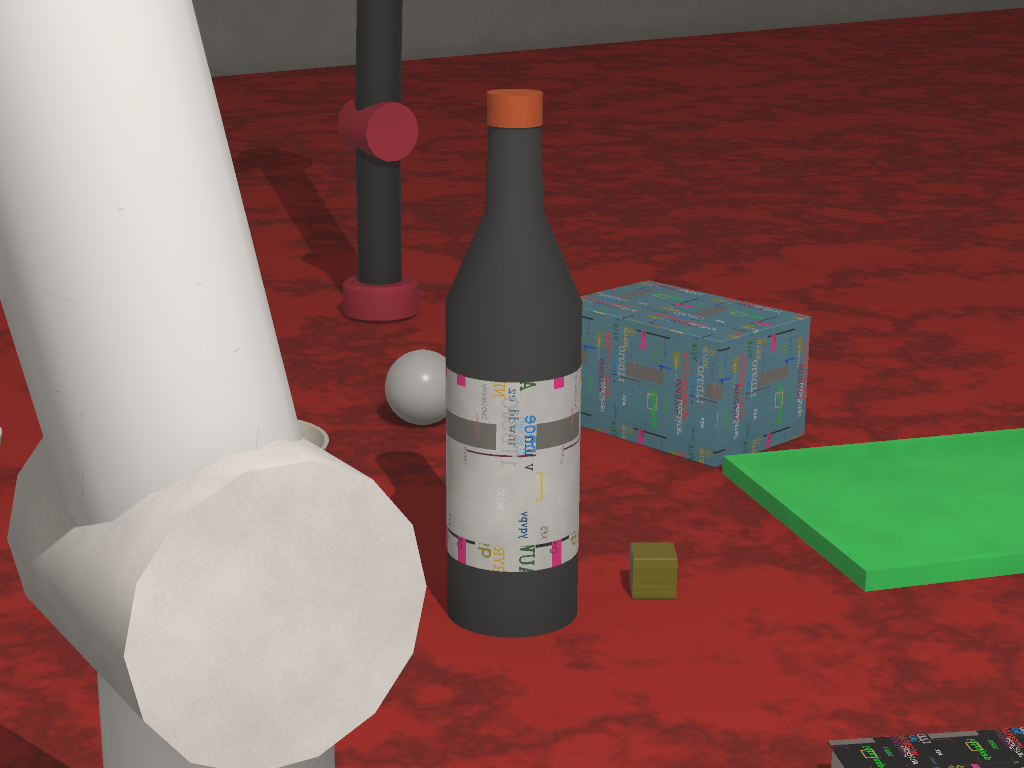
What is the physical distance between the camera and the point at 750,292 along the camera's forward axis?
179.8 centimetres

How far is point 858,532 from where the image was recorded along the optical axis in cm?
115.1

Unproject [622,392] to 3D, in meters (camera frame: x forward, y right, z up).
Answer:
(1.332, 0.083, -0.006)

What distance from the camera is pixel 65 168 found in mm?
492

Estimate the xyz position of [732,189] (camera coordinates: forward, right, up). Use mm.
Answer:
(2355, 292, 258)

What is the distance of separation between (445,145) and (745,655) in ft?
5.940

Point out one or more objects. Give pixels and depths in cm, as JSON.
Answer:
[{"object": "box", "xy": [692, 371], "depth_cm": 127.8}, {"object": "bottle", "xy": [513, 399], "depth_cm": 96.1}]

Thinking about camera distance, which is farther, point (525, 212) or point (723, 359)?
point (723, 359)

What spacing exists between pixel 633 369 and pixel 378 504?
0.782 meters

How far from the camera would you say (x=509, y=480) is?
974 mm

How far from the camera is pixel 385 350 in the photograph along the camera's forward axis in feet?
5.186

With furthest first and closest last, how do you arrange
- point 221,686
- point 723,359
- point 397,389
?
point 397,389, point 723,359, point 221,686

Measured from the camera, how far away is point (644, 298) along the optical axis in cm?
137.5

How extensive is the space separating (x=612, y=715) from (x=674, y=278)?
3.257 ft

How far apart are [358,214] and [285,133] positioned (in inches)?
46.85

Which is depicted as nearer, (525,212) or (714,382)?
(525,212)

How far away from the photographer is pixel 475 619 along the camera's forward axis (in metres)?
1.005

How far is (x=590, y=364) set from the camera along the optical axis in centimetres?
135.1
